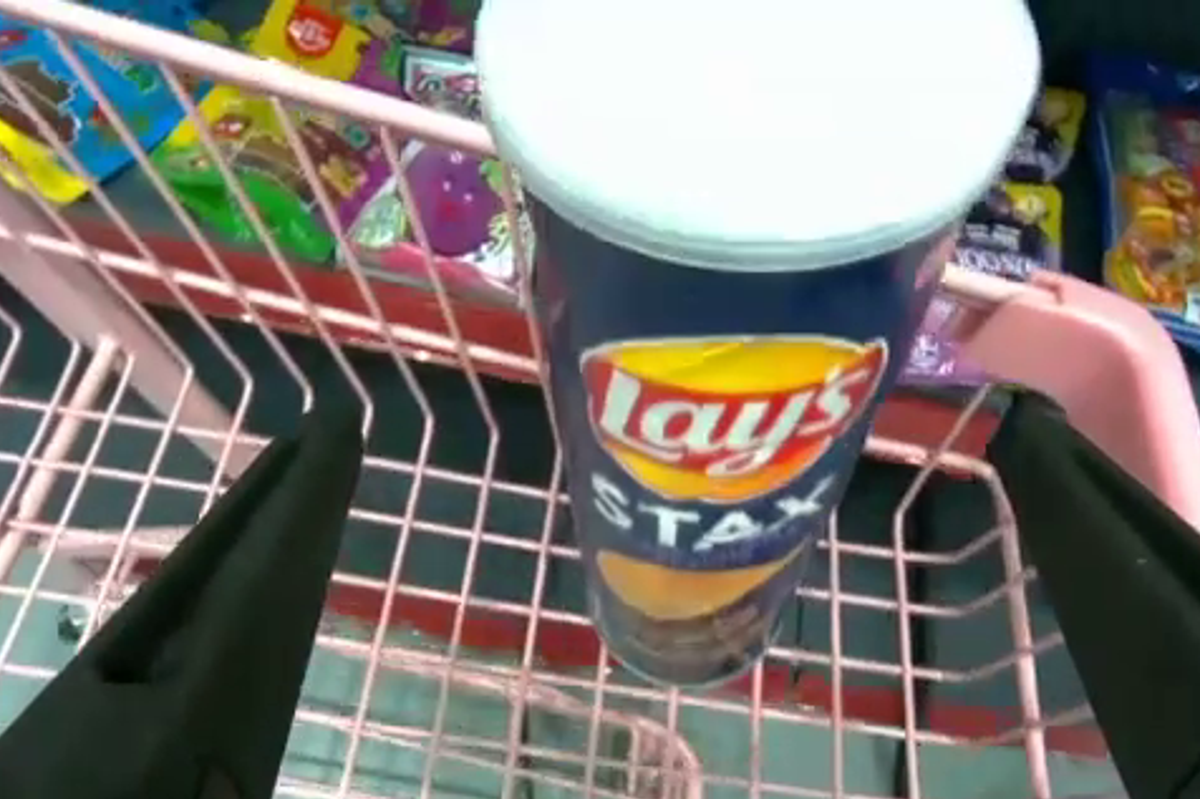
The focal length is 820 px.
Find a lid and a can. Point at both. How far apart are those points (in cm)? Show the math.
Lid: at (750, 134), depth ~ 9.9 cm
Can: at (737, 268), depth ~ 9.9 cm
Gap across the image ~ 1.7 cm
Depth gap = 9.9 - 9.9 = 0.0 cm
Total distance = sqrt(gap across the image**2 + depth gap**2) = sqrt(1.7**2 + 0.0**2) = 1.7 cm
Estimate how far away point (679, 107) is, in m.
0.101
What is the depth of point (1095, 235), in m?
0.503
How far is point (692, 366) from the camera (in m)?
0.118
